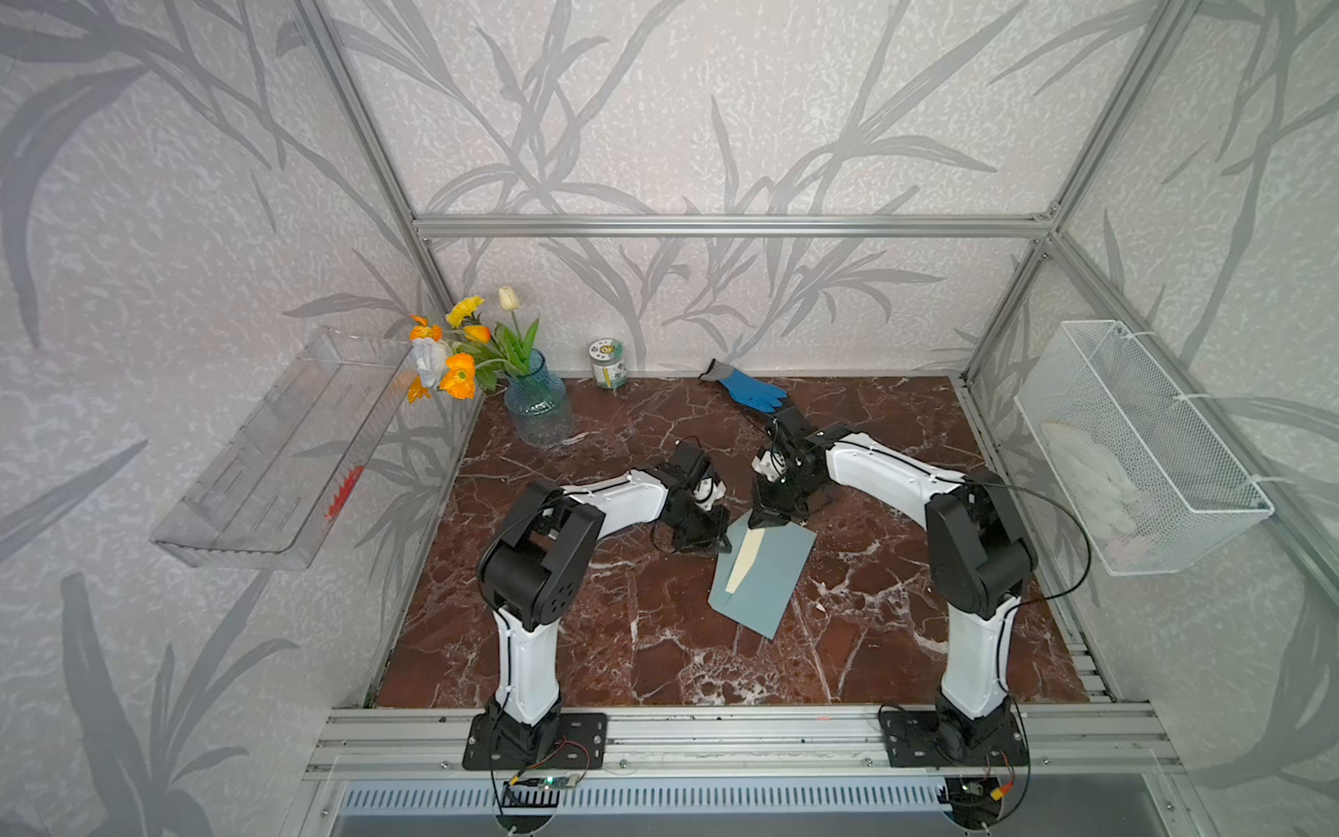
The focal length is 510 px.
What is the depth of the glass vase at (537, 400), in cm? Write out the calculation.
Edge pixels: (508, 409), (566, 392)
Physical size ≈ 11.7 cm
Size in the image = sqrt((566 - 508)^2 + (409 - 392)^2) = 60 px
Depth = focal length * physical size / size in the image = 510 * 11.7 / 60 = 99.5 cm
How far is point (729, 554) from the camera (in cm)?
92.7
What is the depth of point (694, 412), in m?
1.165
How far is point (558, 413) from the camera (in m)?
1.047
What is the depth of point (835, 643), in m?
0.846
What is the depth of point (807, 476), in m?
0.735
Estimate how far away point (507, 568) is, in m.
0.523
